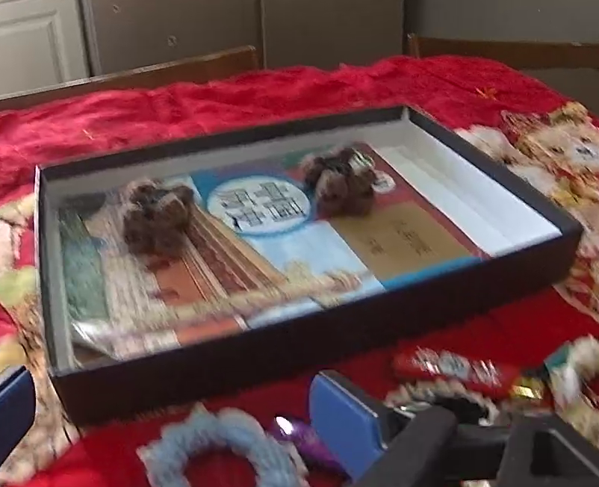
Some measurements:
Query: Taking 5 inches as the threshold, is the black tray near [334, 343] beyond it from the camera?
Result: yes
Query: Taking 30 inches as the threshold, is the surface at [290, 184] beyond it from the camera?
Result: no
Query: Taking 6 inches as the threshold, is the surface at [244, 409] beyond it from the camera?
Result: yes
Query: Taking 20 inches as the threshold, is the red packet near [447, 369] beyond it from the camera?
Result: no
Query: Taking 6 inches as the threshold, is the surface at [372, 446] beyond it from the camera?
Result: no
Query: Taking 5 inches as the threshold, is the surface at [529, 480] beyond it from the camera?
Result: no
